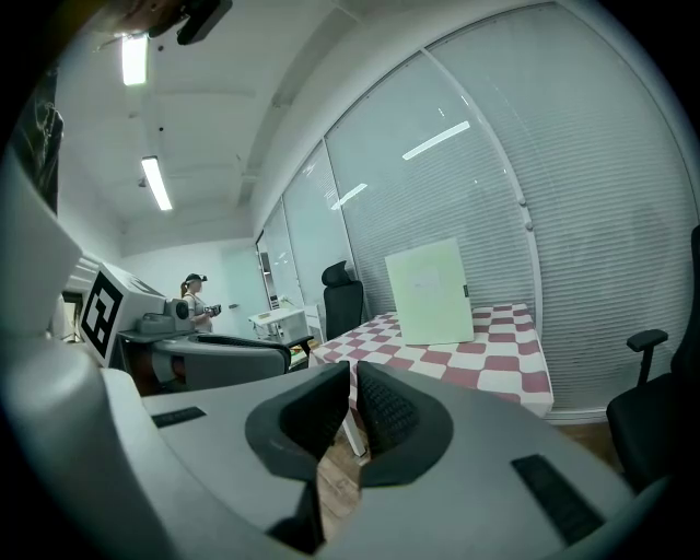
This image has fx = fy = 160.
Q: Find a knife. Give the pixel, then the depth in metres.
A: not found
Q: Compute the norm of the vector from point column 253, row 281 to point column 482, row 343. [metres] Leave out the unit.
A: 4.08
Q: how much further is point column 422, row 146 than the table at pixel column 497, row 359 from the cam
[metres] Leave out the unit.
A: 0.44
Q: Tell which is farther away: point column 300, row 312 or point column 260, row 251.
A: point column 260, row 251
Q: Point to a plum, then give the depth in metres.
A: no plum in view
